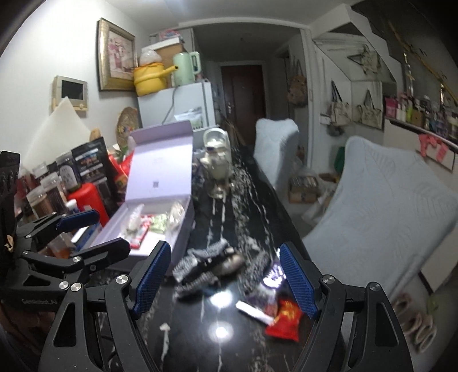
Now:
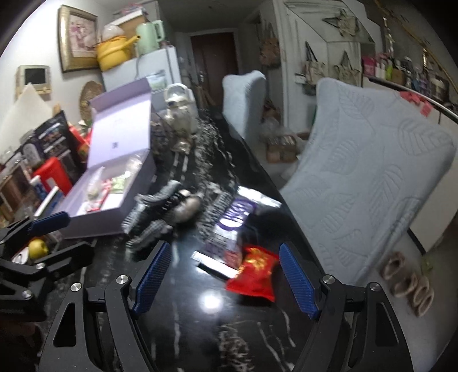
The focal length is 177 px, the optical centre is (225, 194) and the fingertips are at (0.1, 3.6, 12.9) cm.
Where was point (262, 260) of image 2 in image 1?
[293, 312]
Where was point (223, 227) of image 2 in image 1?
[266, 286]
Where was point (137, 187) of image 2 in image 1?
[181, 235]
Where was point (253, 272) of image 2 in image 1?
[286, 321]
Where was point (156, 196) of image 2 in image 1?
[208, 253]
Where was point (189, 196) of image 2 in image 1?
[234, 253]
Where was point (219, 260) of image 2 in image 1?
[259, 309]
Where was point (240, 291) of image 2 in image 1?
[275, 334]
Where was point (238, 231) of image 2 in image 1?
[277, 290]
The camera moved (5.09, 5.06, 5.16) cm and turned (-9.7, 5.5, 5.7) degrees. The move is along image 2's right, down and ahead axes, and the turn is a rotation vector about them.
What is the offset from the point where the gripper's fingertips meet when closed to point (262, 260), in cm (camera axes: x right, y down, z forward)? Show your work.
Same point in image 1: (293, 312)
Lens distortion: too large to triangulate
Depth ≈ 18.1 cm
Right of the camera ≈ 4.0 cm
Down from the camera ≈ 7.1 cm
Offset = (right, down, depth) − fingertips = (4.0, 7.1, 18.1) − (0.1, 3.6, 12.9) = (3.9, 3.5, 5.2) cm
Would the fingertips close on that exact spot? no
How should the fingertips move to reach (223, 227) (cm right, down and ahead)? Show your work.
Same point in image 1: (266, 286)
Lens distortion: too large to triangulate
Depth ≈ 20.6 cm
Right of the camera = (x − centre x) × depth / focal length = (223 − 225) × 20.6 / 177 = -0.2 cm
Down from the camera = (y − centre y) × depth / focal length = (227 − 194) × 20.6 / 177 = 3.8 cm
Offset = (right, down, depth) − fingertips = (-0.2, 3.8, 20.6) − (0.1, 3.6, 12.9) = (-0.3, 0.2, 7.7) cm
Would the fingertips close on that exact spot? no
